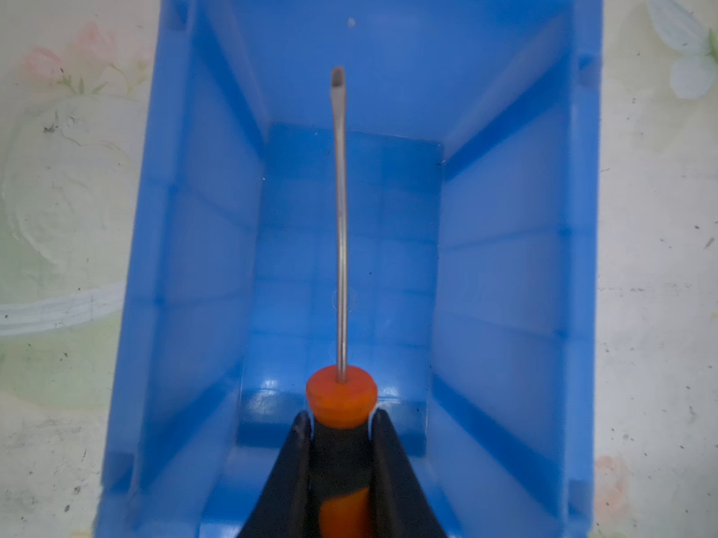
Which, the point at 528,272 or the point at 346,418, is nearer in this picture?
the point at 346,418

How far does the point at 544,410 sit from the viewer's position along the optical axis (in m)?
0.111

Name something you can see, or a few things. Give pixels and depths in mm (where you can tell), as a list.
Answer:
- bin (504, 279)
- screwdriver (340, 396): 79 mm

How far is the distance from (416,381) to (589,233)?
13.5 centimetres

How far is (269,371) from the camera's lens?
0.198 metres

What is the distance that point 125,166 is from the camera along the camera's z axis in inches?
7.63

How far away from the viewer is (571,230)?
108 millimetres

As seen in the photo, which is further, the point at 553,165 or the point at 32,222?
the point at 32,222

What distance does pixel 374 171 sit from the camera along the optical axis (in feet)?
0.684

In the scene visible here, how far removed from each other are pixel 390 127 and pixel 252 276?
0.130 meters

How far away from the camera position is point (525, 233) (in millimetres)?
126

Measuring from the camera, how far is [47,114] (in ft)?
0.620

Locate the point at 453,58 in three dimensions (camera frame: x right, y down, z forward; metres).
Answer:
(0.043, -0.092, 0.140)

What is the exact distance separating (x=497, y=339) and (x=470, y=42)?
0.122 meters

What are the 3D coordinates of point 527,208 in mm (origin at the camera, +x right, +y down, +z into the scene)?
(68, -23, 127)

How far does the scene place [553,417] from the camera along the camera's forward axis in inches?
4.23

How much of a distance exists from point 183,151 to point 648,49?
1.127ft
